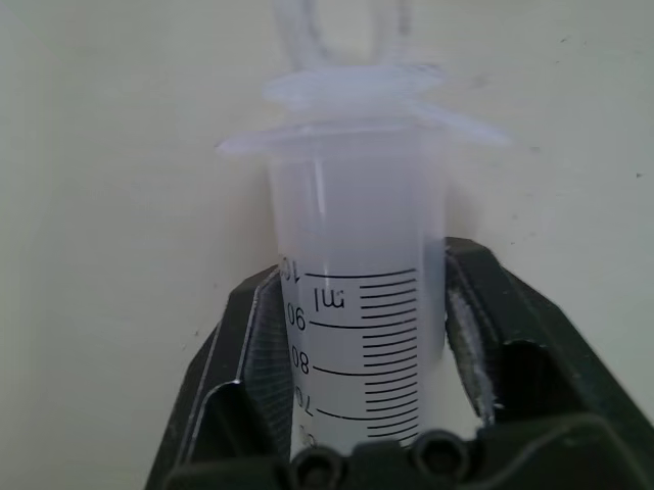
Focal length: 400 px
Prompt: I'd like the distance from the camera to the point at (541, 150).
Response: Approximately 9.7 cm.

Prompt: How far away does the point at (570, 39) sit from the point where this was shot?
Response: Approximately 9.5 cm.

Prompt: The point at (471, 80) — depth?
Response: Approximately 9.1 cm.

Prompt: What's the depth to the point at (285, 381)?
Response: Approximately 8.2 cm.

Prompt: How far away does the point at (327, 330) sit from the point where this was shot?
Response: Approximately 8.0 cm.

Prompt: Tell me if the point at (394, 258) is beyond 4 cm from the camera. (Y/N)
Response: Y.

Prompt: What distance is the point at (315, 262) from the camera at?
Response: Approximately 7.8 cm.

